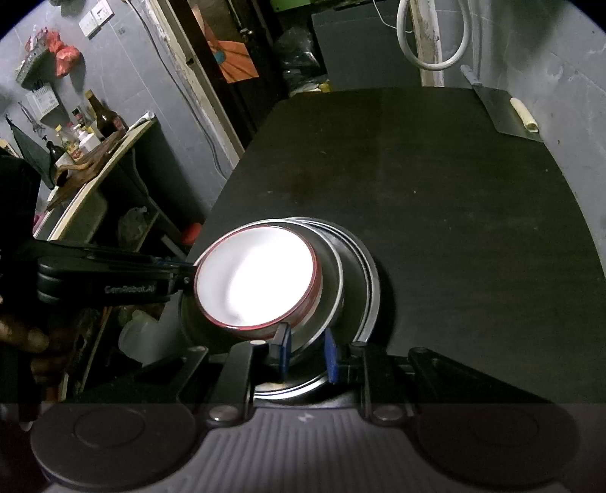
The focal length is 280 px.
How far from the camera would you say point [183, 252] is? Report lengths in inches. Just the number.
52.3

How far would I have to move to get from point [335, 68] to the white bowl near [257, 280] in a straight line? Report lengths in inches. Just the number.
44.9

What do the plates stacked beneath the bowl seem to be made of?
They seem to be made of shiny metal, such as steel.

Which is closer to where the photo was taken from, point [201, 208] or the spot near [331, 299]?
spot near [331, 299]

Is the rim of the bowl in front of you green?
No, the rim of the bowl is red.

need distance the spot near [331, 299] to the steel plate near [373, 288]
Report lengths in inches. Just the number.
1.6

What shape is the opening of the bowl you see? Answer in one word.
Round

